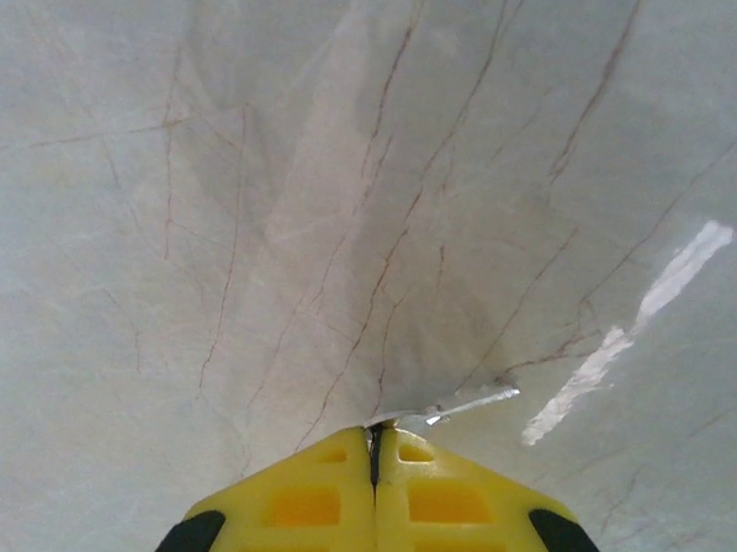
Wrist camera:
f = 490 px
Operator: Length of the straight line joining the key located at (468, 403) and the surface at (515, 190), in cm?
Robot: 4.3 cm
Operator: Camera-to-key located at (468, 403) range, in cm?
Robot: 9.3 cm
Operator: Tell me the distance between the camera and the surface at (365, 300). Report lengths in cm.
Robot: 8.8 cm
Operator: Distance, the surface at (429, 253) to the surface at (345, 126), in cm?
Robot: 2.4 cm
Operator: In this picture, how far from the camera is the surface at (343, 125), in cm?
Robot: 7.4 cm
Operator: How much distance lies between the surface at (512, 388) and the surface at (99, 112), point to point, in cm?
Robot: 8.8 cm
